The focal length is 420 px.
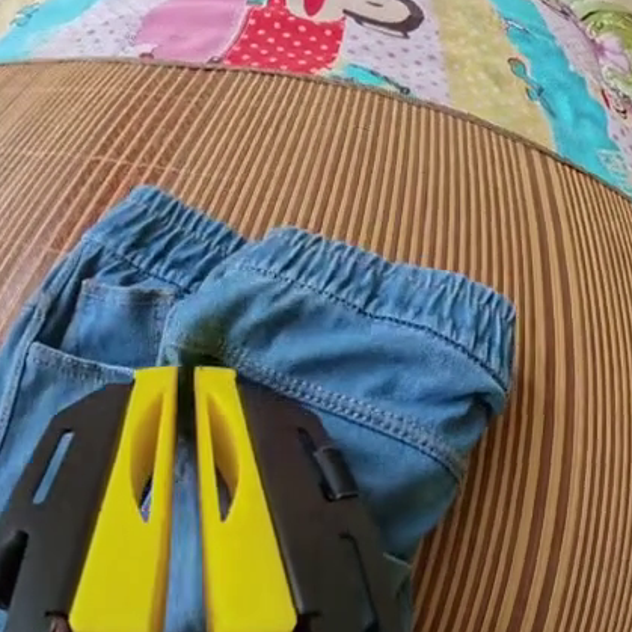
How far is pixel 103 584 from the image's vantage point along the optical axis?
0.05m

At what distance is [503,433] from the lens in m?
0.20

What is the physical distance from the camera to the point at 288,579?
0.206ft

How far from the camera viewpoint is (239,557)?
6.4cm

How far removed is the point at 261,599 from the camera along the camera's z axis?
0.06 meters

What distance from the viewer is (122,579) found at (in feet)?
0.17

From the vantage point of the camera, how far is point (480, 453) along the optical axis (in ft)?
0.63
